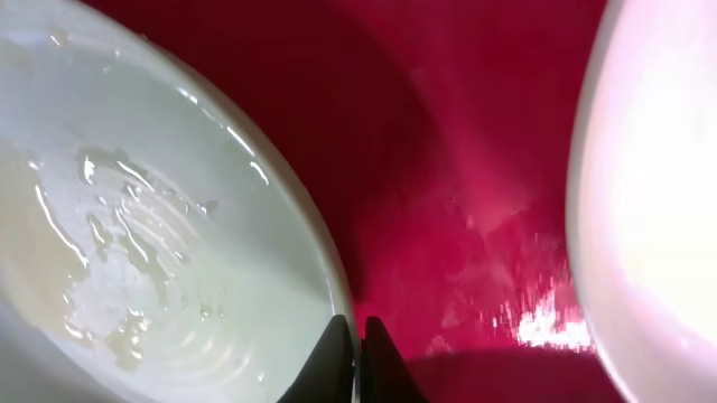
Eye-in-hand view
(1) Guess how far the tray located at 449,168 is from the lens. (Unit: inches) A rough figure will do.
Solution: 3 inches
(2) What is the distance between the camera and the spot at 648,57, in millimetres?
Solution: 64 millimetres
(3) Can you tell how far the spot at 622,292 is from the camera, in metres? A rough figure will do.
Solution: 0.08 metres
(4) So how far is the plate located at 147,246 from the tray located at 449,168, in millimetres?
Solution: 92 millimetres
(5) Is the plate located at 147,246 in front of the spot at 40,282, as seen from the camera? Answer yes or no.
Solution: yes
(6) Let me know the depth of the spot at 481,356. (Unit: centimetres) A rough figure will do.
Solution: 10 centimetres
